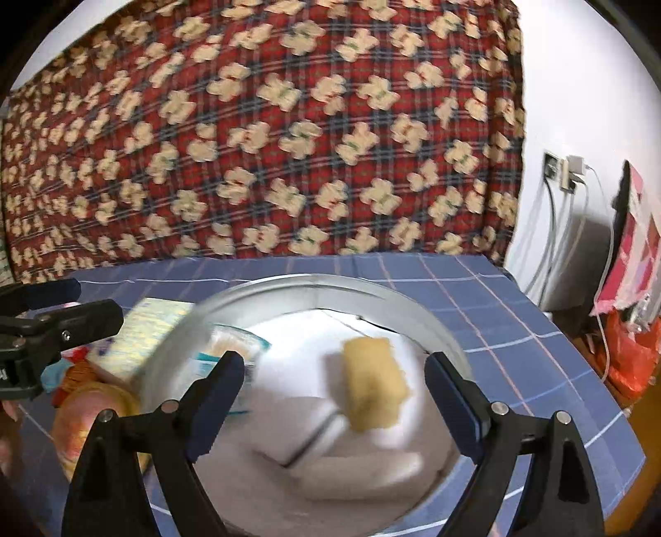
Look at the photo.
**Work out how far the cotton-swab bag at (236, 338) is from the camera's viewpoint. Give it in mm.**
about 230 millimeters

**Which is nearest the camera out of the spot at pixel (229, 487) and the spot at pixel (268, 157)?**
the spot at pixel (229, 487)

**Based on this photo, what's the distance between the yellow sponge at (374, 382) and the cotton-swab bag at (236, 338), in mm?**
about 138 millimeters

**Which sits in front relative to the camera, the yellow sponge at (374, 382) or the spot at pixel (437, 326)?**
the yellow sponge at (374, 382)

